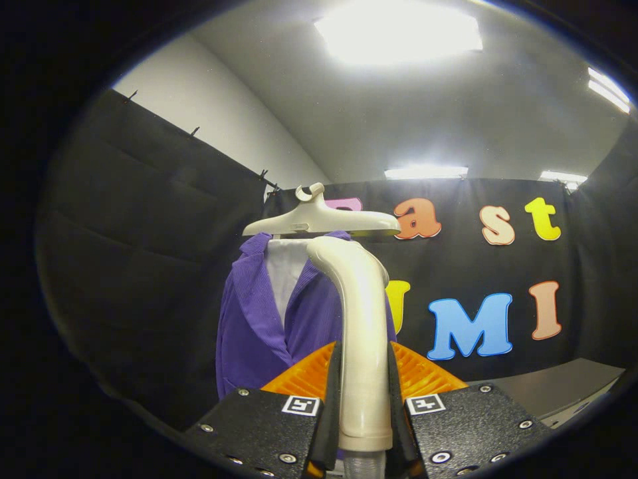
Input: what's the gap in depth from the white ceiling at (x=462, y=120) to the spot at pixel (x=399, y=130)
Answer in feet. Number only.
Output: 1.6
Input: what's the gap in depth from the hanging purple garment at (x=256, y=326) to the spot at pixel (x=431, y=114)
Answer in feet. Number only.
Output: 4.3
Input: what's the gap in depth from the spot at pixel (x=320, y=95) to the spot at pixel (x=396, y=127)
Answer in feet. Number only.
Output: 0.9
